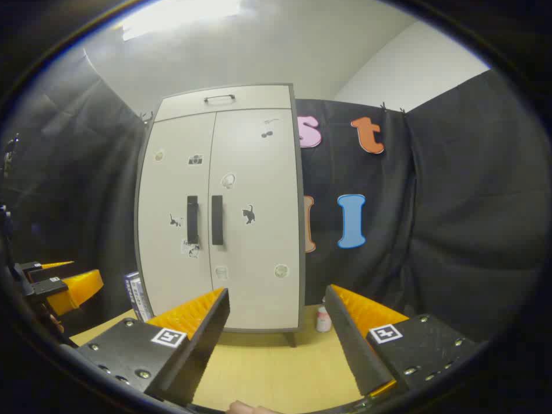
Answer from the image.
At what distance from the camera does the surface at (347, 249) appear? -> 34.3 in
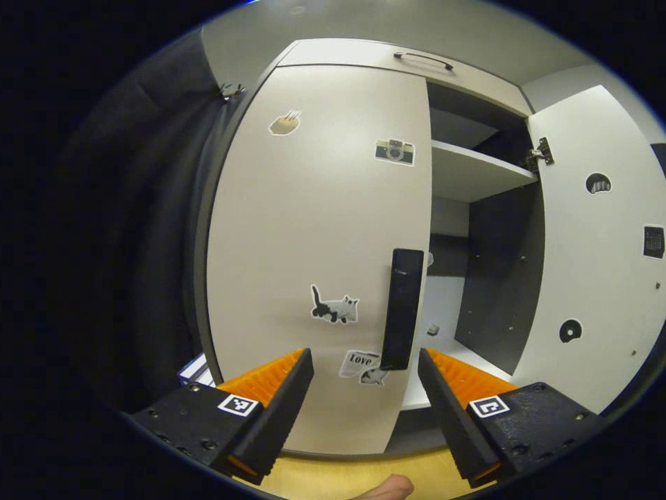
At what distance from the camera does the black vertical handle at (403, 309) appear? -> 7.5 in
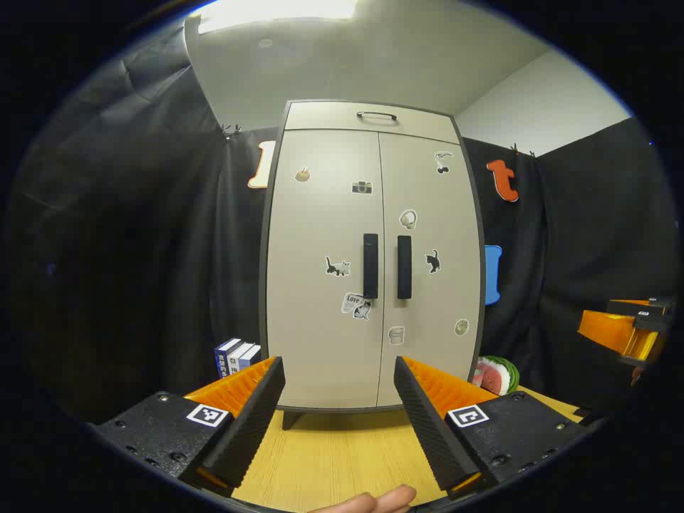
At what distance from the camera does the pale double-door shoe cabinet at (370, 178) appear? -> 19.5 in
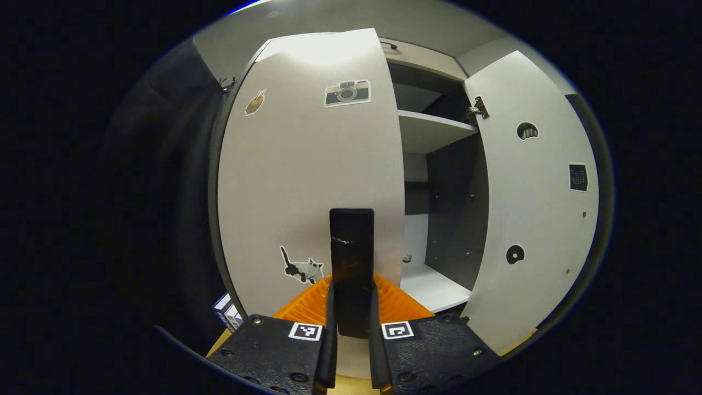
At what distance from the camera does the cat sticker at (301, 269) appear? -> 6.8 in
